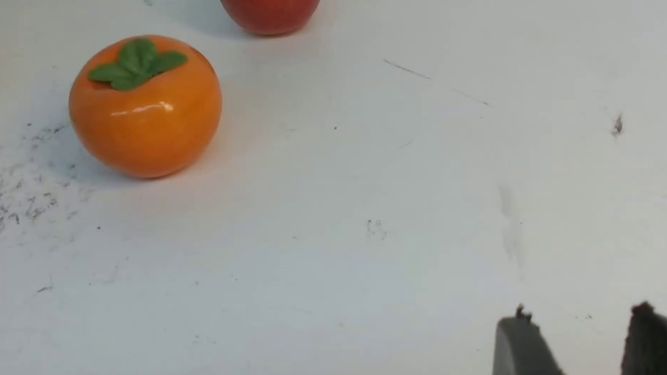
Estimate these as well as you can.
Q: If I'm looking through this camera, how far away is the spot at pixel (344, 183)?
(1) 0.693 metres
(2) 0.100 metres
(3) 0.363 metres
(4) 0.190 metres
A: 3
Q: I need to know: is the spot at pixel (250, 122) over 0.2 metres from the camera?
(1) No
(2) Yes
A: 2
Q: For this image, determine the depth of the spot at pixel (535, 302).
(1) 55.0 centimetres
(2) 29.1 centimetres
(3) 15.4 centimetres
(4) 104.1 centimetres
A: 2
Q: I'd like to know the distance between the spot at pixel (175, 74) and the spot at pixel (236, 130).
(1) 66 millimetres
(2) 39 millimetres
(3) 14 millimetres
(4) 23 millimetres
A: 1
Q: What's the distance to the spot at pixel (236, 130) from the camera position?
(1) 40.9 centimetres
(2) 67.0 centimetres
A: 1
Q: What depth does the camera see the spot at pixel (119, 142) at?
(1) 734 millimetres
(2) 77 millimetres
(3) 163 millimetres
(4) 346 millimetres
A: 4
